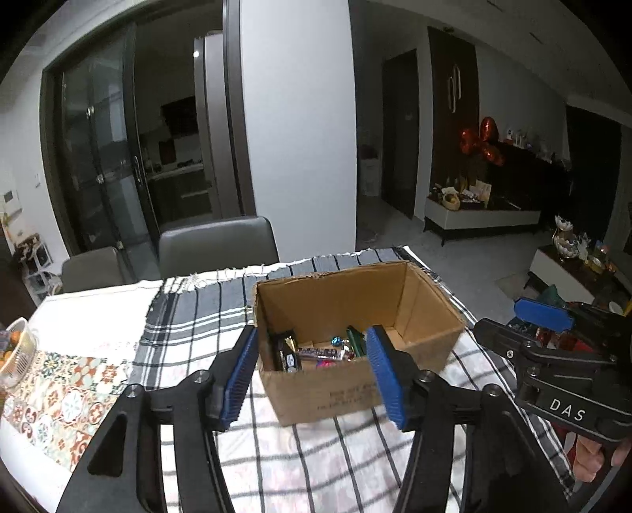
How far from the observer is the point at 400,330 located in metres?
0.402

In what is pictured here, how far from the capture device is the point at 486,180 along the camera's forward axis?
210.4 cm

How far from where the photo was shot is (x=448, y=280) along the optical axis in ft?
5.593

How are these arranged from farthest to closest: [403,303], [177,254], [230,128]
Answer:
1. [230,128]
2. [177,254]
3. [403,303]

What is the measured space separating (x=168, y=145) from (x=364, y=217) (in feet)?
9.843

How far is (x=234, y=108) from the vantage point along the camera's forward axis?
100.4 cm

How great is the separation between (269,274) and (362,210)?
8.620 ft

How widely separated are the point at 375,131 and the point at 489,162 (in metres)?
1.750

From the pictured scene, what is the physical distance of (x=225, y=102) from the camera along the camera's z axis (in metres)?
1.036

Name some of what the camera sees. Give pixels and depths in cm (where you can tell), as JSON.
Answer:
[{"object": "patterned runner", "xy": [59, 399]}, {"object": "open cardboard box", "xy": [348, 391], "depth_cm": 24.4}, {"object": "checked cloth", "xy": [205, 328], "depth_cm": 45.5}]

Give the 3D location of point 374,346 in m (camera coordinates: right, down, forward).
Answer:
(0.029, 0.037, 0.109)

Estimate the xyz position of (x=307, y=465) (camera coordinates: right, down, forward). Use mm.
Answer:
(-7, 252, 235)

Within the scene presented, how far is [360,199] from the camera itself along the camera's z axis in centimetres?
341.9

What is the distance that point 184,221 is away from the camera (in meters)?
2.957

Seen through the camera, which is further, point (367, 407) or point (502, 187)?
point (502, 187)

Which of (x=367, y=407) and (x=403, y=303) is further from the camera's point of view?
(x=403, y=303)

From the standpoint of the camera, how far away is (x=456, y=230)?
2210mm

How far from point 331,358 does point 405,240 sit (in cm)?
217.5
